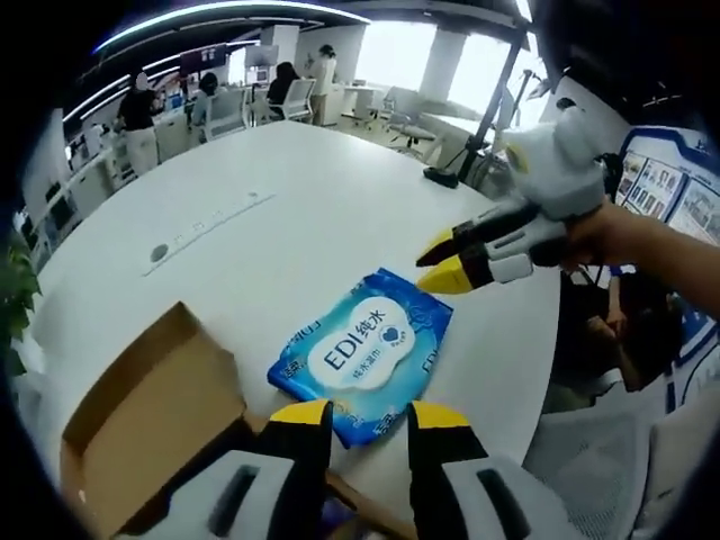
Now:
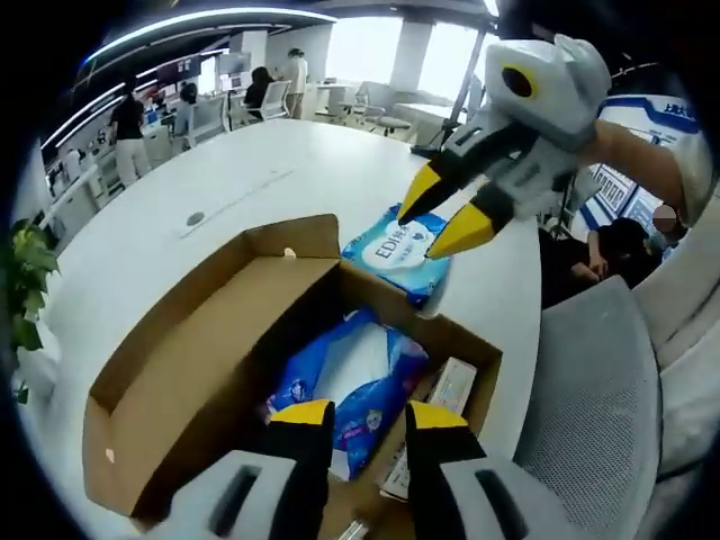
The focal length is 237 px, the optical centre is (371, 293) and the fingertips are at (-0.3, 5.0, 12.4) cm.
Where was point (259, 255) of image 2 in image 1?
[199, 331]
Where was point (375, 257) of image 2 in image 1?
[323, 364]
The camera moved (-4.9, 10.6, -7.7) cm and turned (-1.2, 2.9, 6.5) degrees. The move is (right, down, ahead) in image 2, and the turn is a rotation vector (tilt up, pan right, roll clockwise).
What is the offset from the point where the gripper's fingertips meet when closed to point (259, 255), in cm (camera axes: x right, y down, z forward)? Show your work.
In image 1: (199, 331)
Lens distortion: too large to triangulate
Depth by eye: about 27.1 cm
Right of the camera: about -14.0 cm
Down from the camera: about -4.7 cm
Offset = (right, down, depth) - fingertips = (-14.0, -4.7, 27.1) - (-0.3, 5.0, 12.4) = (-13.7, -9.7, 14.7) cm
Between the fingers? no
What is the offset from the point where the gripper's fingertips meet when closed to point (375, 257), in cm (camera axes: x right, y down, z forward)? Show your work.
In image 1: (323, 364)
Lens distortion: small
Without the rotation = (323, 364) rotated by (1.2, -2.9, -6.5) degrees = (319, 365)
Disparity in y = 365 - 257 = 108 px
Pixels from centre = 365 - 293 = 72 px
Depth = (focal length * move down - pixels from centre * move ahead) / disparity = (237 * 10.6 - 72 * (-7.7)) / 108 = (2512.2 - (-554.4)) / 108 = 3066.6 / 108 = 28.4 cm
Right of the camera = (x - centre x) * depth / focal length = (375 - 371) * 28.4 / 237 = 0.5 cm
Down from the camera = (y - centre y) * depth / focal length = (257 - 293) * 28.4 / 237 = -4.3 cm
Offset = (right, down, depth) - fingertips = (0.5, -4.3, 28.4) - (-0.3, 5.0, 12.4) = (0.8, -9.3, 16.0) cm
Between the fingers? no
